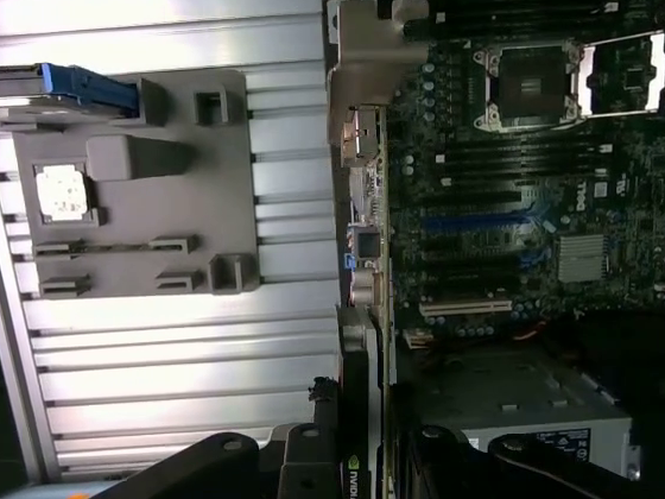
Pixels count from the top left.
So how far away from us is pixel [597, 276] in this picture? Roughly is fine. It's 44 cm away.
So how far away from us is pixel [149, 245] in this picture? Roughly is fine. It's 45 cm away.
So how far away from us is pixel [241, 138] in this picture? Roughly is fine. It's 44 cm away.
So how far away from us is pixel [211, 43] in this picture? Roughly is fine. It's 43 cm away.
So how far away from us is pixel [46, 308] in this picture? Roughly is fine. It's 48 cm away.
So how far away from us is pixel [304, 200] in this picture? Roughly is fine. It's 45 cm away.
